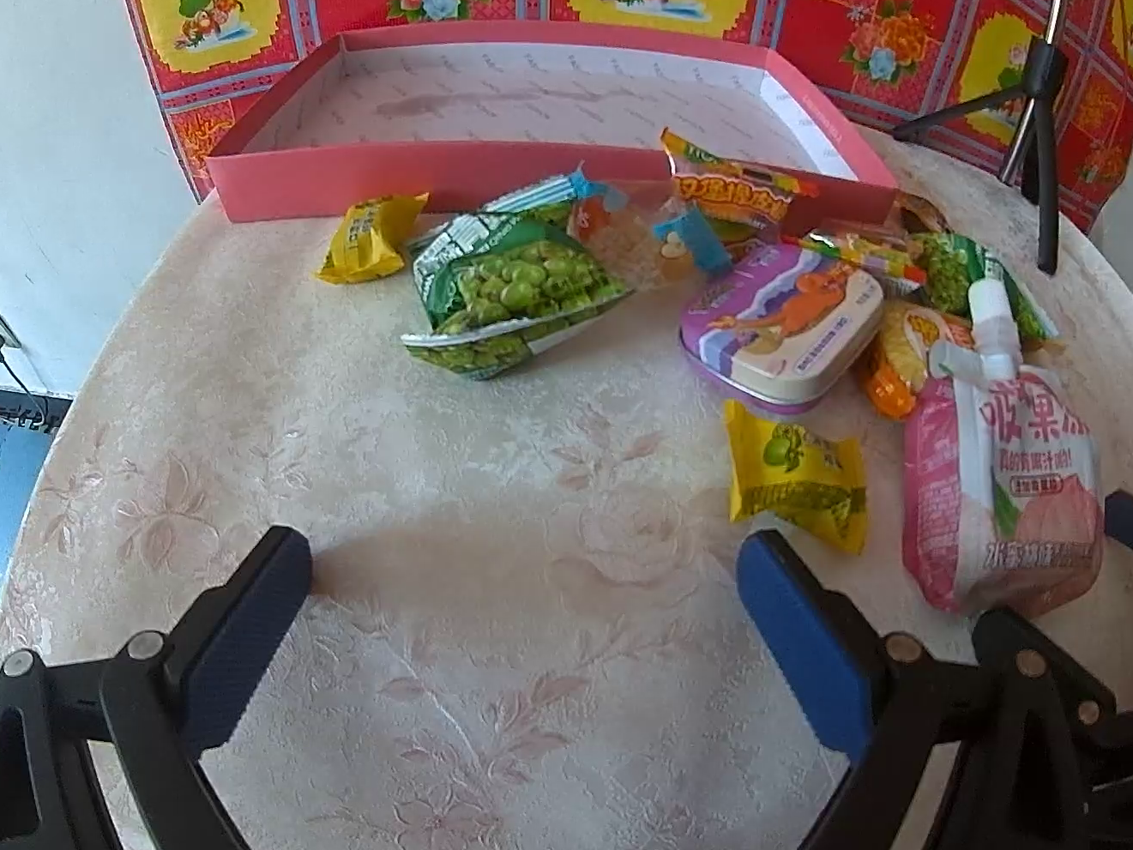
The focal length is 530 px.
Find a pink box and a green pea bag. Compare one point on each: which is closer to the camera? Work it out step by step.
Pink box: pixel (468, 111), depth ≈ 24.3 cm
Green pea bag: pixel (507, 286), depth ≈ 13.0 cm
Depths: 13.0 < 24.3
Closer to the camera: green pea bag
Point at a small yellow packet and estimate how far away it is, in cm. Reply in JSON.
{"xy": [798, 475], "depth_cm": 10.6}
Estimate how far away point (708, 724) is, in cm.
8.9
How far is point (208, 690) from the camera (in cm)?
5.9
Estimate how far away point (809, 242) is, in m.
0.150
